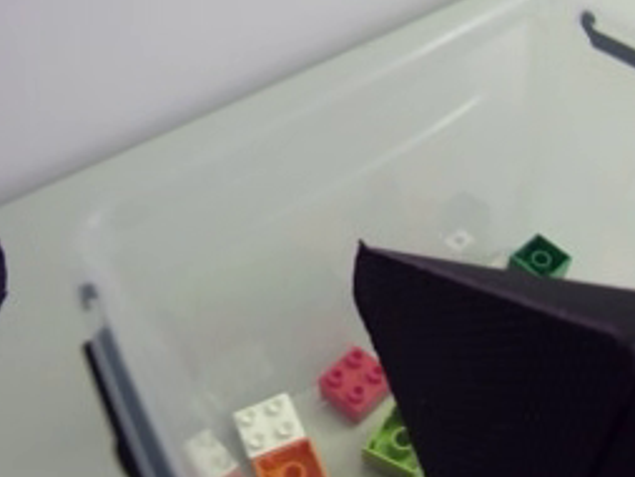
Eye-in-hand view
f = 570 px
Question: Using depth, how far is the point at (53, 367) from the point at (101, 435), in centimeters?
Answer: About 6.8cm apart.

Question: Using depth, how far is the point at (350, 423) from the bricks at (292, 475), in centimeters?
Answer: About 4.9cm apart.

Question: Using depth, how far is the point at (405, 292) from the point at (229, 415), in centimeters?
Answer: About 24.1cm apart.

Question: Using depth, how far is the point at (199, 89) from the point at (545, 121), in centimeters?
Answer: About 34.1cm apart.

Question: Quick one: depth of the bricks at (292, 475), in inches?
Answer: I'd say 11.2in.

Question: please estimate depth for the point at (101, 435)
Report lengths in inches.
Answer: Somewhere near 12.7in.

